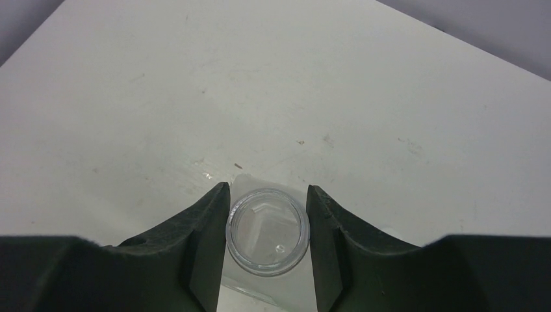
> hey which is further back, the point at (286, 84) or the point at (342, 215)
The point at (286, 84) is the more distant one.
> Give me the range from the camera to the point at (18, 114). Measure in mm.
Somewhere near 399 millimeters.
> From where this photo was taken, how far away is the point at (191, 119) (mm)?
It's 400 millimeters away.
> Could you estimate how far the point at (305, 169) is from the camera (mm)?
The depth is 383 millimeters.
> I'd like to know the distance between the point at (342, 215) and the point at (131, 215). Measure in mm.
Around 342 millimeters, point to point.
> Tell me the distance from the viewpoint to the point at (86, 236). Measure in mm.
It's roughly 357 millimeters from the lens.
